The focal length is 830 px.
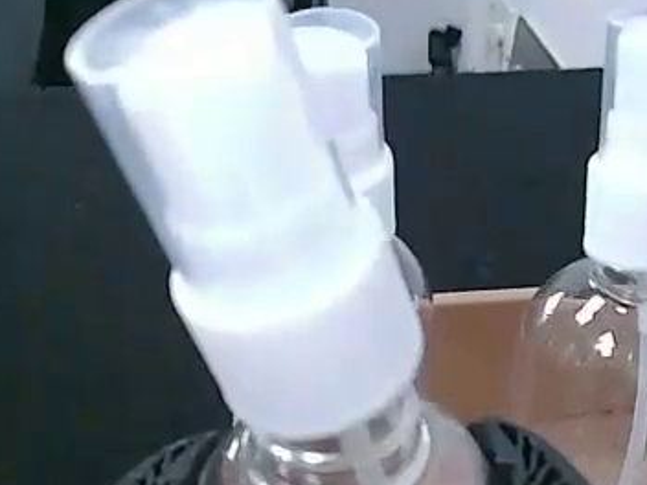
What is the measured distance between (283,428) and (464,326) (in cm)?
14.1

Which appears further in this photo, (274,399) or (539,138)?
(539,138)

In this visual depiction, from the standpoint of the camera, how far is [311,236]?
0.272 feet

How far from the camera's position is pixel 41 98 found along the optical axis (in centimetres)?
40.1

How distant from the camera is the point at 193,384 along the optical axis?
26.1 cm

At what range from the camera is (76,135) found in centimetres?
37.6

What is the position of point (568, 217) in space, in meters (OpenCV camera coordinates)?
(0.095, -0.010, 0.318)

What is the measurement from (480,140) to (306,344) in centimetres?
28.7

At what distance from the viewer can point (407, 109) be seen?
0.379 meters

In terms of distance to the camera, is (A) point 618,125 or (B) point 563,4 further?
(B) point 563,4

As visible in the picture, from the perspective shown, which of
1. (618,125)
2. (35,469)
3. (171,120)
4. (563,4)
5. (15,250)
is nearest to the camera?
(171,120)

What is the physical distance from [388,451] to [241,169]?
0.039 metres

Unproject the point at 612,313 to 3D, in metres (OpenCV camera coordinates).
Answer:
(0.052, 0.013, 0.145)

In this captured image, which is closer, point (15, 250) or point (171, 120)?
point (171, 120)

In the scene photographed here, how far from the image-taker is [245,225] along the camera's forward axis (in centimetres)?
8.0

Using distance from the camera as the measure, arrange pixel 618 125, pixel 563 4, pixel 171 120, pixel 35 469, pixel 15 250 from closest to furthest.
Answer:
pixel 171 120, pixel 618 125, pixel 35 469, pixel 15 250, pixel 563 4

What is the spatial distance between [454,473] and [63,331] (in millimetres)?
208

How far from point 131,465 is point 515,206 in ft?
0.569

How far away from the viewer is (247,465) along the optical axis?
10.0 cm

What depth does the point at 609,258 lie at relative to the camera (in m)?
0.141

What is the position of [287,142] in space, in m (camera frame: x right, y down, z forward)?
(-0.003, -0.009, 0.080)

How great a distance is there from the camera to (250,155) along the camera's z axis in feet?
0.257

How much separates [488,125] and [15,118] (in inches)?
8.24
